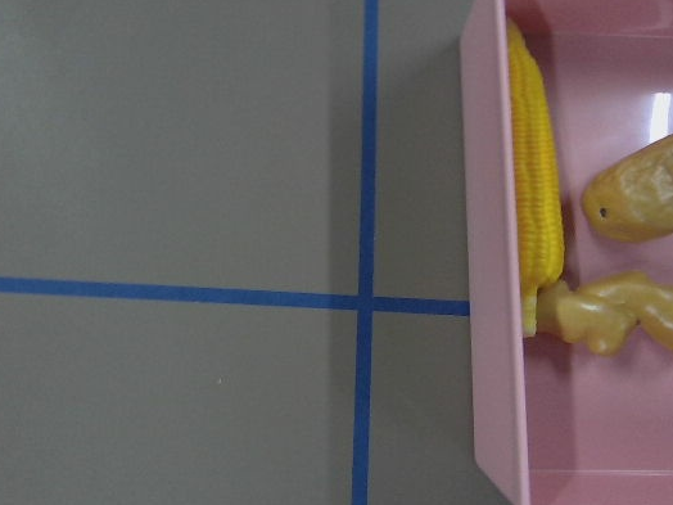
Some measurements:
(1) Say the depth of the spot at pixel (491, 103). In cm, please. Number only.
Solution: 33.3
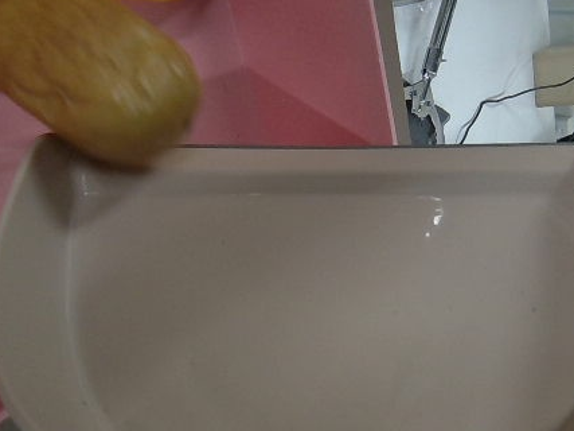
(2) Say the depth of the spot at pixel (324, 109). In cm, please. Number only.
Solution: 38.9
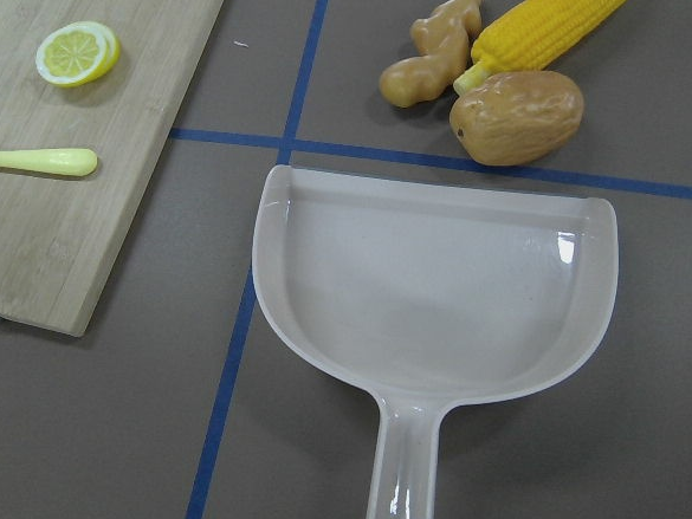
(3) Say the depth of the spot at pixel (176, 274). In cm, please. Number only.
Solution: 39.0
